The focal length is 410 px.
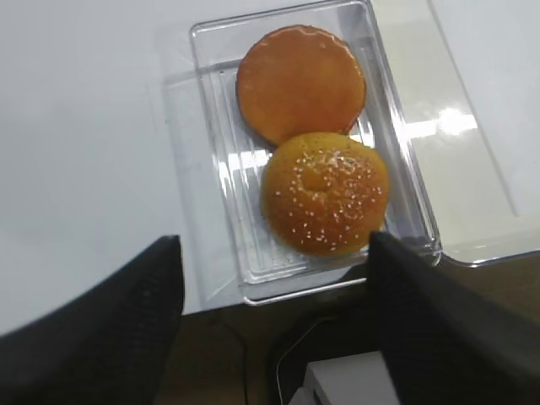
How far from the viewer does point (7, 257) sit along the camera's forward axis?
0.315m

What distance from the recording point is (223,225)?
31.8 cm

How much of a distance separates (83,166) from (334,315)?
2.621 feet

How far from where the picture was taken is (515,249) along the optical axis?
1.018ft

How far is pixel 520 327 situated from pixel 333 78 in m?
0.248

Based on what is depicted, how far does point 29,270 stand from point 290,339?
2.557 feet

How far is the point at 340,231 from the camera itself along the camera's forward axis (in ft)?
0.925

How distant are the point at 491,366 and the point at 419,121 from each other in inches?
11.78

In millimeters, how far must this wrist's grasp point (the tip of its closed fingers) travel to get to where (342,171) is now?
168

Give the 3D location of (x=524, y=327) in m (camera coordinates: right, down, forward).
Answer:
(0.043, 0.024, 0.070)

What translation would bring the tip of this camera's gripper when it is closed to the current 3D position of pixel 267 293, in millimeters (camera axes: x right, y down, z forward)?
(-3, 54, 187)

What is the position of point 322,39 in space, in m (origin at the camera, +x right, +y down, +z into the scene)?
(0.038, -0.105, 0.302)

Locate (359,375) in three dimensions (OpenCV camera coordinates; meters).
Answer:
(0.171, 0.375, 0.811)

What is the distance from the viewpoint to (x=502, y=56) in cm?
34.5

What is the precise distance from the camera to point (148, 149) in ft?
1.082

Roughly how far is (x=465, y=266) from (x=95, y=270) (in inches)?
10.78

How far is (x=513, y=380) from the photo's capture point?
0.052 metres

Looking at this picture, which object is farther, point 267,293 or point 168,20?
point 168,20

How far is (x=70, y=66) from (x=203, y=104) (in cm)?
11.6

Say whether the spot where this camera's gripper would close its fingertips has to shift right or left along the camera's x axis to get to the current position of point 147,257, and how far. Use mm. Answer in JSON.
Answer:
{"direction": "left", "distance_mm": 31}

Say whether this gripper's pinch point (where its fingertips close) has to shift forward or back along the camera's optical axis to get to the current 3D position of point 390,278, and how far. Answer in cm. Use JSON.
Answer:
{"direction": "back", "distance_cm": 2.0}

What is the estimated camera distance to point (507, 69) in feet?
1.125

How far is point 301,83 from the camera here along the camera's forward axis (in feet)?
0.986

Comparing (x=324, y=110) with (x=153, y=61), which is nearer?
(x=324, y=110)
